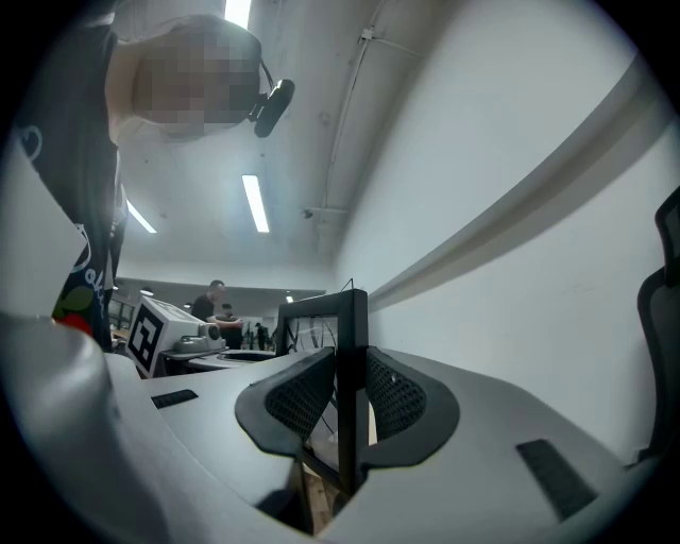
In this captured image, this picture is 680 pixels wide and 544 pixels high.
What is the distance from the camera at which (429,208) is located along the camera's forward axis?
83.7 centimetres

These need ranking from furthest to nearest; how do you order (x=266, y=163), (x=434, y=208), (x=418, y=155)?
(x=266, y=163) > (x=418, y=155) > (x=434, y=208)

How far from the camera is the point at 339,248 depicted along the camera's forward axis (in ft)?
10.510

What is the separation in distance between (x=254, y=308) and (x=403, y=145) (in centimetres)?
441.4

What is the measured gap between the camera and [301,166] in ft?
6.602

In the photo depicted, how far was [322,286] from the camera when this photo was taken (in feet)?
11.961

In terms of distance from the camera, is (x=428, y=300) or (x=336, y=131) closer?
(x=428, y=300)

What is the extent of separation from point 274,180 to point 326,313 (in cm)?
268.8

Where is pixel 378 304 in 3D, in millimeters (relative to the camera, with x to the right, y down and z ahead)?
(416, 387, 1788)

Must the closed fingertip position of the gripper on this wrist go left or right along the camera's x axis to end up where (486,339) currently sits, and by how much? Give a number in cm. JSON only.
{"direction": "right", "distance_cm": 70.2}

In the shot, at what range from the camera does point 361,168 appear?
1959mm

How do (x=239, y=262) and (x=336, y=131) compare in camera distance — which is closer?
(x=336, y=131)

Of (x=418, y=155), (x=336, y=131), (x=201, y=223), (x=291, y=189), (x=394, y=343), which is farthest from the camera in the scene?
(x=201, y=223)

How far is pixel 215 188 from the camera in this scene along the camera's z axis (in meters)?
2.116

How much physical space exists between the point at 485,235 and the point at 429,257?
33.8 cm

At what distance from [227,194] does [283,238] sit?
144.3 centimetres

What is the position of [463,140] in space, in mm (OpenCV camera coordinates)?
(590, -633, 537)

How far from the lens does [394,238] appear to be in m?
1.230

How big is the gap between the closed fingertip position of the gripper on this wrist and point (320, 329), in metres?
0.023

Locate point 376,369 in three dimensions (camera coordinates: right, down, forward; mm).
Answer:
(22, 64, 93)

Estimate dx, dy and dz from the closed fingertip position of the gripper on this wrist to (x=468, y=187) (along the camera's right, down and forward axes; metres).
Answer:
(0.577, -0.431, 0.463)

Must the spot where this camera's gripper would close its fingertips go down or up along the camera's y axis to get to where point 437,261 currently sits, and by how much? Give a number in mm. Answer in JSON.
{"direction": "up", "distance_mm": 110}

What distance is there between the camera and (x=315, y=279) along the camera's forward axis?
3.647m

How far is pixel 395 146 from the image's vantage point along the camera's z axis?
1.168 m

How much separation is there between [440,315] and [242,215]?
11.196ft

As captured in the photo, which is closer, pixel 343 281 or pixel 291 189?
pixel 291 189

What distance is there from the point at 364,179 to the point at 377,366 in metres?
2.237
